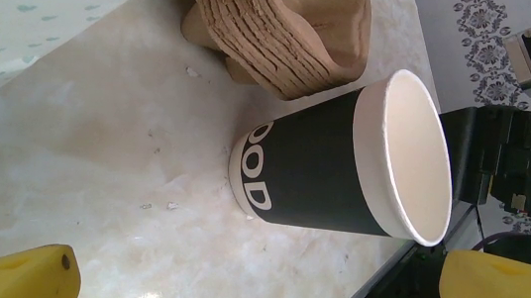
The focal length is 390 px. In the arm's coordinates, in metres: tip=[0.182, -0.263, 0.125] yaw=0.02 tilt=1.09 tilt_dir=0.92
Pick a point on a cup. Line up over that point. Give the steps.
Cup: pixel (357, 161)
Where the gripper would land: (57, 258)
Gap right in the picture: about 0.084 m
Gap up in the picture: about 0.042 m
Picture right, in the arm's axes = (cos(yaw), sin(yaw)) = (cos(0.02), sin(0.02)) = (1.000, 0.020)
Picture up, in the arm's axes = (-sin(yaw), cos(yaw)) = (-0.020, 1.000)
Move = gap right * picture right + gap up * picture up = 0.084 * (1.000, 0.020) + 0.042 * (-0.020, 1.000) = (0.083, 0.044) m
New position = tip + move = (0.182, -0.263) + (0.083, 0.044) = (0.265, -0.219) m
Distance to move = sqrt(0.083^2 + 0.044^2) = 0.094 m
Lined up before moving (within 0.02 m)? 0.094 >= 0.02, so no
